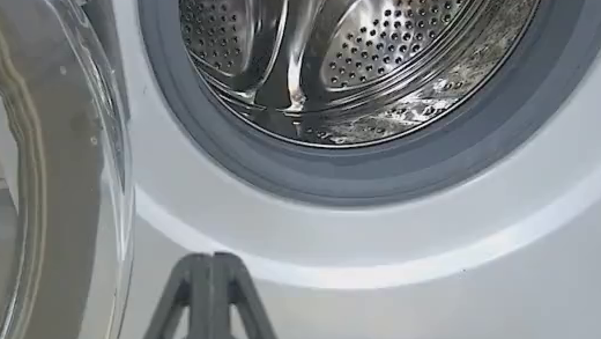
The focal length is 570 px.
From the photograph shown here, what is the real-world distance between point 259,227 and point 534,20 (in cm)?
27.6

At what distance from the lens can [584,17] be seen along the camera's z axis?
17.34 inches

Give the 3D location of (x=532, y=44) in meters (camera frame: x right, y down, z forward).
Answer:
(0.179, -0.096, 0.482)

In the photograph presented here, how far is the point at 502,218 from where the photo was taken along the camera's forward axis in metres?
0.526

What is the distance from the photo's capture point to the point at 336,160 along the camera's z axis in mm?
510

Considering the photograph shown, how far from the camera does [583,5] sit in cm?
43.7

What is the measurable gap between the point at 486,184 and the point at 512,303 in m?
0.132

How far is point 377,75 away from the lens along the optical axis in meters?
0.821

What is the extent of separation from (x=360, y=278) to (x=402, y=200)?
8.5cm

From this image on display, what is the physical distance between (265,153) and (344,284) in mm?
150

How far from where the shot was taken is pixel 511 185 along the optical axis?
1.682ft

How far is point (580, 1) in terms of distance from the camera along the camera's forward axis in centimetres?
43.9

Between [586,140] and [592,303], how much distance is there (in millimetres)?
173

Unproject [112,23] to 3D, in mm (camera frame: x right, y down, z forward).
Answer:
(-135, -104, 404)

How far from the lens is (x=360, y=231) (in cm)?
52.3

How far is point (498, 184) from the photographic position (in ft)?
1.676

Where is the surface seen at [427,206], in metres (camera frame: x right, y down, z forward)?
(0.109, 0.034, 0.516)
